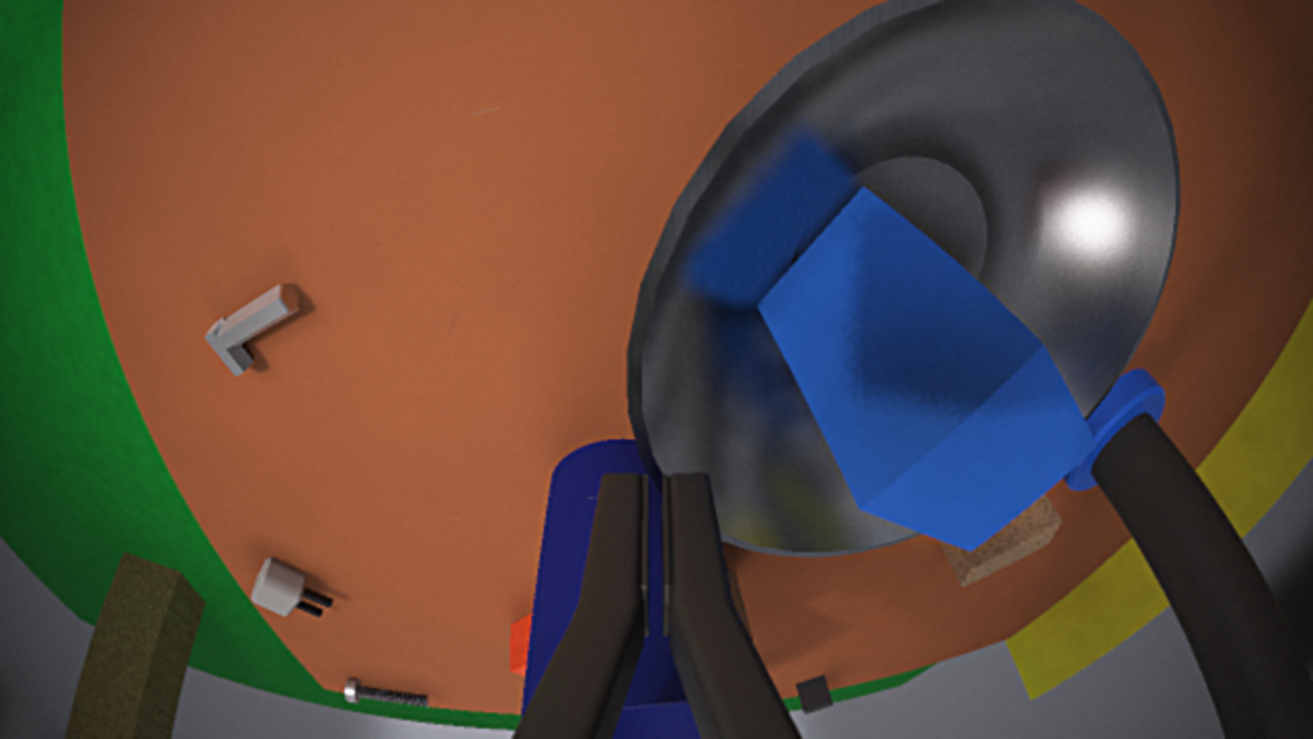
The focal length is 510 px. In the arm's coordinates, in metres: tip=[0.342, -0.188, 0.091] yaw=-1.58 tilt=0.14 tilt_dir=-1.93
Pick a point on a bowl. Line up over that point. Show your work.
Bowl: at (965, 159)
Where the gripper would land: (646, 451)
Error right in the picture ~ 0.097 m
Error up in the picture ~ 0.056 m
Picture right, in the arm's axes = (cos(yaw), sin(yaw)) = (cos(-1.58), sin(-1.58)) = (-0.009, -1.000)
Picture up, in the arm's axes = (-sin(yaw), cos(yaw)) = (1.000, -0.009)
Move = error right * picture right + error up * picture up = 0.097 * (-0.009, -1.000) + 0.056 * (1.000, -0.009) = (0.055, -0.098) m
New position = tip + move = (0.342, -0.188) + (0.055, -0.098) = (0.397, -0.286) m
Length of the move = sqrt(0.055**2 + (-0.098)**2) = 0.112 m
Lined up before the move (within 0.02 m)? 0.112 >= 0.02, so no
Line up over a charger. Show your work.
Charger: at (286, 590)
Where the gripper would land: (646, 451)
Error right in the picture ~ -0.187 m
Error up in the picture ~ -0.130 m
Picture right, in the arm's axes = (cos(yaw), sin(yaw)) = (cos(-1.58), sin(-1.58)) = (-0.009, -1.000)
Picture up, in the arm's axes = (-sin(yaw), cos(yaw)) = (1.000, -0.009)
Move = error right * picture right + error up * picture up = -0.187 * (-0.009, -1.000) + (-0.130) * (1.000, -0.009) = (-0.128, 0.188) m
New position = tip + move = (0.342, -0.188) + (-0.128, 0.188) = (0.214, 0.000) m
Length of the move = sqrt((-0.128)**2 + 0.188**2) = 0.227 m
Lined up before the move (within 0.02 m)? 0.227 >= 0.02, so no
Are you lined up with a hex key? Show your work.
Hex key: at (249, 325)
Where the gripper would land: (646, 451)
Error right in the picture ~ -0.115 m
Error up in the picture ~ 0.021 m
Picture right, in the arm's axes = (cos(yaw), sin(yaw)) = (cos(-1.58), sin(-1.58)) = (-0.009, -1.000)
Picture up, in the arm's axes = (-sin(yaw), cos(yaw)) = (1.000, -0.009)
Move = error right * picture right + error up * picture up = -0.115 * (-0.009, -1.000) + 0.021 * (1.000, -0.009) = (0.022, 0.115) m
New position = tip + move = (0.342, -0.188) + (0.022, 0.115) = (0.364, -0.073) m
Length of the move = sqrt(0.022**2 + 0.115**2) = 0.117 m
Lined up (within 0.02 m)? 0.117 >= 0.02, so no
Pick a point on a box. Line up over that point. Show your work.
Box: at (1006, 542)
Where the gripper would land: (646, 451)
Error right in the picture ~ 0.198 m
Error up in the picture ~ -0.131 m
Picture right, in the arm's axes = (cos(yaw), sin(yaw)) = (cos(-1.58), sin(-1.58)) = (-0.009, -1.000)
Picture up, in the arm's axes = (-sin(yaw), cos(yaw)) = (1.000, -0.009)
Move = error right * picture right + error up * picture up = 0.198 * (-0.009, -1.000) + (-0.131) * (1.000, -0.009) = (-0.133, -0.197) m
New position = tip + move = (0.342, -0.188) + (-0.133, -0.197) = (0.209, -0.385) m
Length of the move = sqrt((-0.133)**2 + (-0.197)**2) = 0.238 m
Lined up before the move (within 0.02 m)? 0.238 >= 0.02, so no
